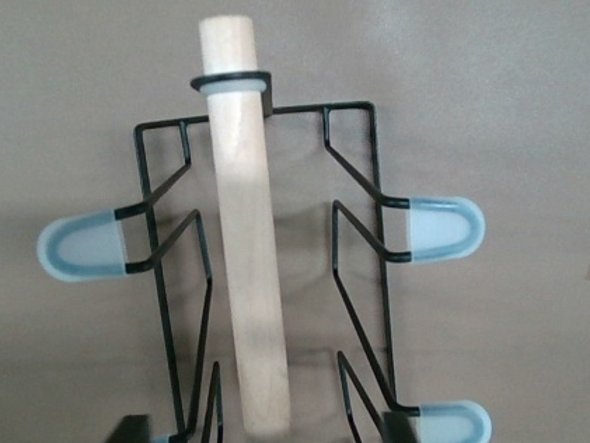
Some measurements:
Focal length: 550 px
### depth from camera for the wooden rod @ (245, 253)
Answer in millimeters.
148 mm

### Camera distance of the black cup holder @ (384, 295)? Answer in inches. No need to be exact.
13 in

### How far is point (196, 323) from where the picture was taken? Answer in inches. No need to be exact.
13 in

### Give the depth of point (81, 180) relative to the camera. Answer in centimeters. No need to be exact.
31 cm

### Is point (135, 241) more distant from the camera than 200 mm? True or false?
True

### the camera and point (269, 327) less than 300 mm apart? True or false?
True

